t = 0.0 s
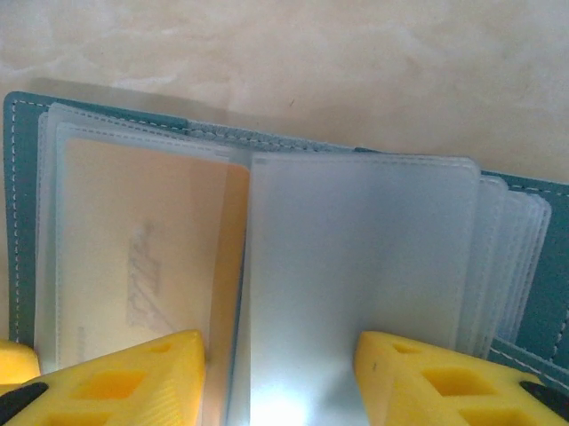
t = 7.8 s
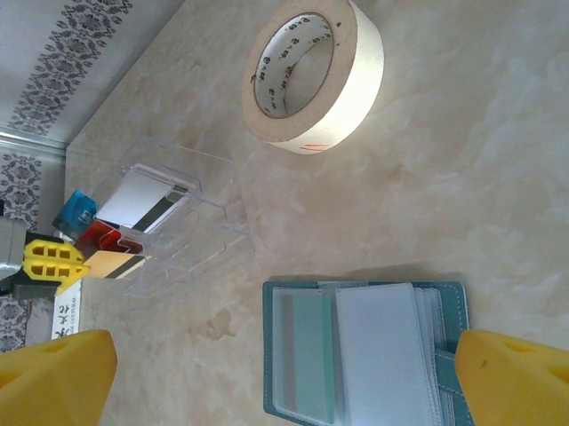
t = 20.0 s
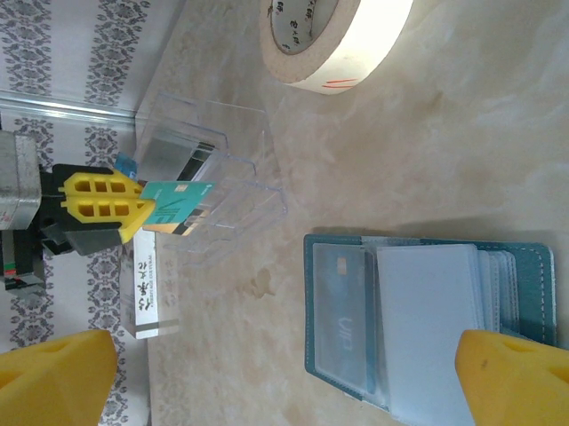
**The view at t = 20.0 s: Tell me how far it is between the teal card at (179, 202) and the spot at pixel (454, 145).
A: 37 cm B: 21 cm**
B

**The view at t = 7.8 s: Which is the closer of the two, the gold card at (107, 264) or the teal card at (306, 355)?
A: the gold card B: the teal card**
B

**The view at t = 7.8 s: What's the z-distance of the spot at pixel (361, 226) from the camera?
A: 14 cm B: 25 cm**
B

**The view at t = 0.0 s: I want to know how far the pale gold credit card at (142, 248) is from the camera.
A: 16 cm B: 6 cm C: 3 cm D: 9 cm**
D

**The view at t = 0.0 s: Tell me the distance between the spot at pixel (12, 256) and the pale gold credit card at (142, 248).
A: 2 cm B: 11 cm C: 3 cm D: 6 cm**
D

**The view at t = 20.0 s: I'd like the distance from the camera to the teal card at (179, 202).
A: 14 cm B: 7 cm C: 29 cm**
C

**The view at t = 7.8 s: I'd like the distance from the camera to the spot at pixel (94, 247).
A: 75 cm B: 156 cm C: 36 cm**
C

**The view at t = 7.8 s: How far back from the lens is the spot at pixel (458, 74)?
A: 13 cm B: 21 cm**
B

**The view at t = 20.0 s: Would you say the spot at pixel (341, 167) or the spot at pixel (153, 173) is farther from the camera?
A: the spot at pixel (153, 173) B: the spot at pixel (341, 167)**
A

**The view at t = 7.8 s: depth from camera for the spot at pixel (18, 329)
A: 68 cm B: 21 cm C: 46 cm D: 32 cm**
A

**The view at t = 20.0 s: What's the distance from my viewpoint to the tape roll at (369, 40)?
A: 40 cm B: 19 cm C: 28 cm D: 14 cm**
B

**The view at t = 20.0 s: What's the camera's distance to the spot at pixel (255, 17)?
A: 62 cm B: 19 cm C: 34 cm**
C

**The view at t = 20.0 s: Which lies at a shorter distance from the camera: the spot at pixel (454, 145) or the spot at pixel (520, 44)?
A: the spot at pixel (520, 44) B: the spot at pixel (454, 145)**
A

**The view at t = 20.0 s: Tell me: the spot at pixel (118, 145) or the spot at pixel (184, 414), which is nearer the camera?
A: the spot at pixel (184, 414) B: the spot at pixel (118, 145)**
A

